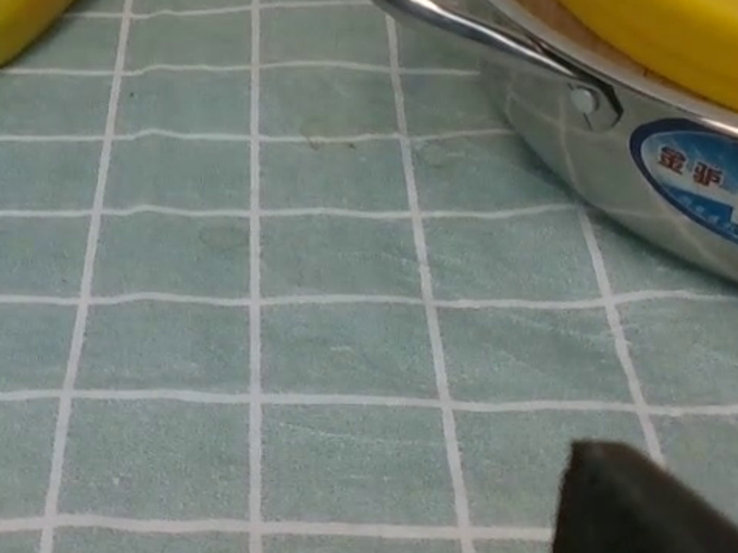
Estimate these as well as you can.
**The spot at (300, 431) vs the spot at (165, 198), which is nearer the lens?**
The spot at (300, 431) is closest.

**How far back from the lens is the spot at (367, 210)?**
Looks like 40.7 cm.

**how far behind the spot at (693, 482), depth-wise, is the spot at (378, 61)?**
Roughly 13.8 cm farther from the camera.

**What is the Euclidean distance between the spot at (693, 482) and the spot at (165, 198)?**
That's roughly 16.5 cm.

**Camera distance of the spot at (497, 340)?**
Looks like 36.7 cm.

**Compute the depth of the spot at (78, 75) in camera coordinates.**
Roughly 45.4 cm from the viewpoint.

